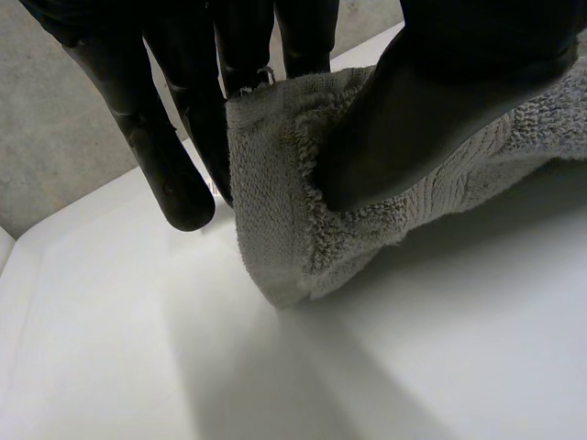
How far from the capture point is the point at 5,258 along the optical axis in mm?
529

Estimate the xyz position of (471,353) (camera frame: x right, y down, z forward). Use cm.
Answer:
(8.5, 6.2, 17.0)

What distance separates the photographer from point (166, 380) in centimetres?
23.0

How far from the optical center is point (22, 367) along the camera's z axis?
301mm

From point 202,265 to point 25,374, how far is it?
16.6 cm

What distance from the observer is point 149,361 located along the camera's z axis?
9.83 inches

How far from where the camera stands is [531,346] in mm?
163

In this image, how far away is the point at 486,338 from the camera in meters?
0.173

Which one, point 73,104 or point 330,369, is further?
point 73,104

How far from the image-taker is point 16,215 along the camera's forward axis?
1.983 ft

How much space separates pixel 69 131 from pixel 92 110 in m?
0.051

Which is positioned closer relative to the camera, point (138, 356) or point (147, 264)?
point (138, 356)

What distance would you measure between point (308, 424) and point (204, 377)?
0.077 metres

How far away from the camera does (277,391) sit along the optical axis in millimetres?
195

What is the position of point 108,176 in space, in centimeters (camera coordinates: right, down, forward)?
(-33.5, -8.4, 64.6)

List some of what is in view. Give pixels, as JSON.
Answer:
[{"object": "towel", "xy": [293, 229]}]

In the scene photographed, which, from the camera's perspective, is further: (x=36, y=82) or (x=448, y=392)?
(x=36, y=82)

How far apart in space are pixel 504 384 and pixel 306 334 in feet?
0.340
